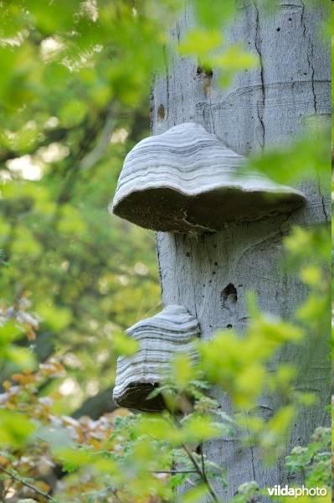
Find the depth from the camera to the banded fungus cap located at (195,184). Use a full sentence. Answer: Along the camera's viewing axis, the banded fungus cap located at (195,184) is 1.91 meters out.
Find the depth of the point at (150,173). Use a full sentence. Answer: Along the camera's viewing axis, the point at (150,173) is 1.93 meters out.
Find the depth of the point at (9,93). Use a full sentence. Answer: Along the camera's viewing axis, the point at (9,93) is 1.18 meters out.
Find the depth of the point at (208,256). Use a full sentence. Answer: Along the camera's viewing axis, the point at (208,256) is 2.01 meters out.
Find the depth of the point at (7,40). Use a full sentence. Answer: Along the camera's viewing axis, the point at (7,40) is 1.27 meters out.
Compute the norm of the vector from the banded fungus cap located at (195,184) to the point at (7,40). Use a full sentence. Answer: The segment joining the banded fungus cap located at (195,184) and the point at (7,40) has a length of 0.69 meters.
